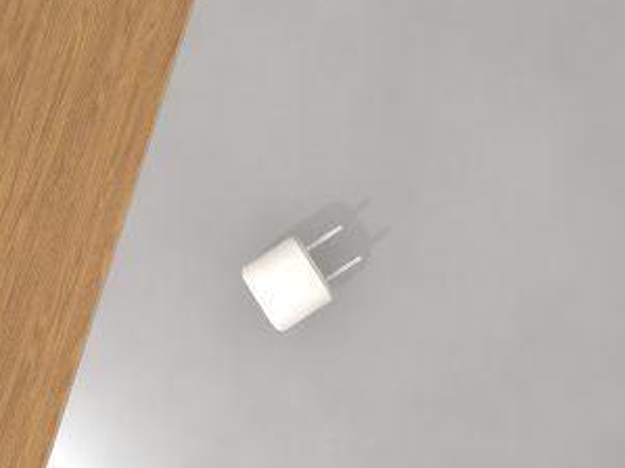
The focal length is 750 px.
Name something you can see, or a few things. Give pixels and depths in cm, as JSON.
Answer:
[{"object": "charger", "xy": [291, 281], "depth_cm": 25.9}]

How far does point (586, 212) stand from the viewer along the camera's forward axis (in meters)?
0.29

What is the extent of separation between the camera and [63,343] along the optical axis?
0.95 m

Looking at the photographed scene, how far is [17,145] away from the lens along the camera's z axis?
0.96 meters

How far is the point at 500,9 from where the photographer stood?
11.35 inches
